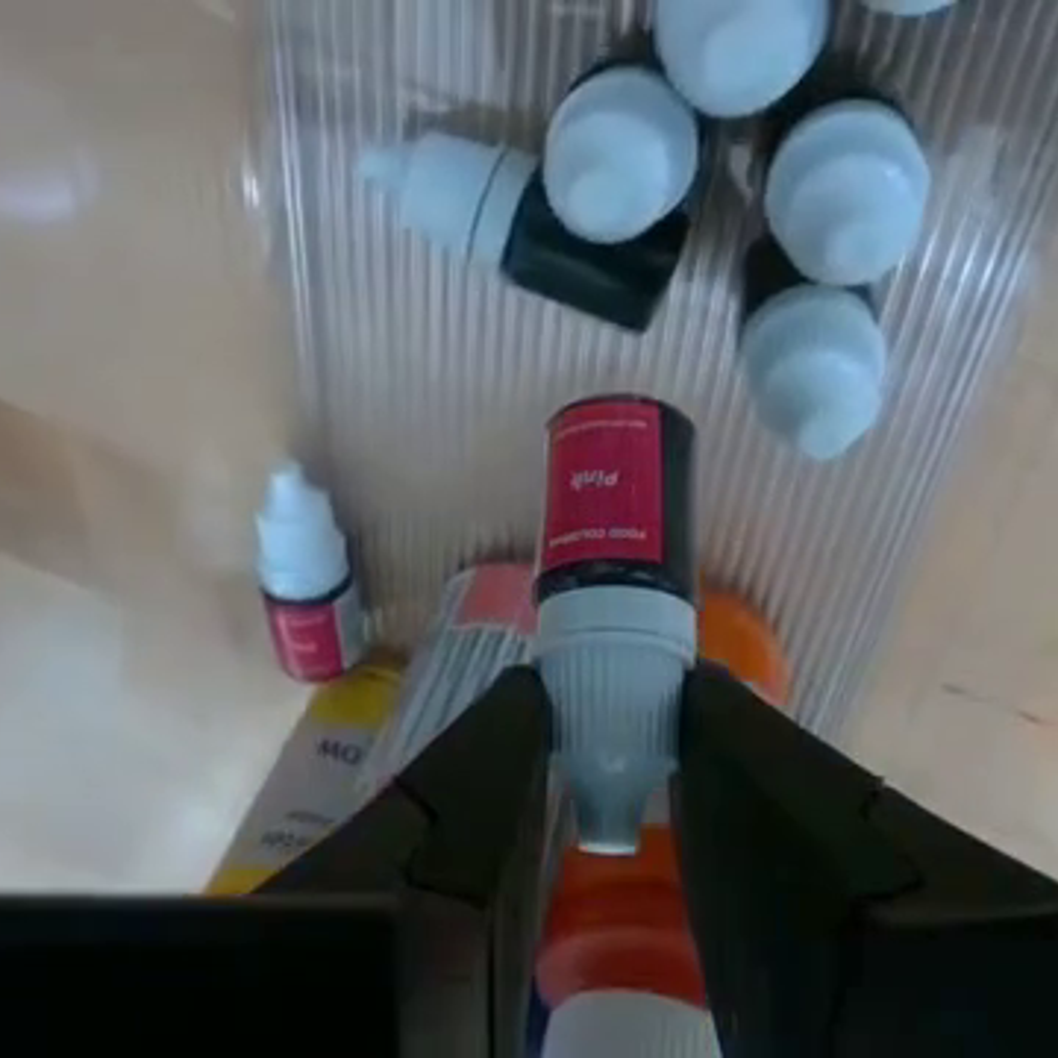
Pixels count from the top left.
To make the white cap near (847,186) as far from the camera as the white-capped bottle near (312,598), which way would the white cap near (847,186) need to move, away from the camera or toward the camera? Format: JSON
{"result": "away from the camera"}
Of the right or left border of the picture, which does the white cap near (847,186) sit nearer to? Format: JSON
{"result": "right"}
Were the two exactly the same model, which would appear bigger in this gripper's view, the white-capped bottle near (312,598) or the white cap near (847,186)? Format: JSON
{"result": "the white cap"}
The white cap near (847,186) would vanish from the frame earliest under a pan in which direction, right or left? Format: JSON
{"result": "left"}
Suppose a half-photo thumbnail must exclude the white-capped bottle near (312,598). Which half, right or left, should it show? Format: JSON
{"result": "right"}
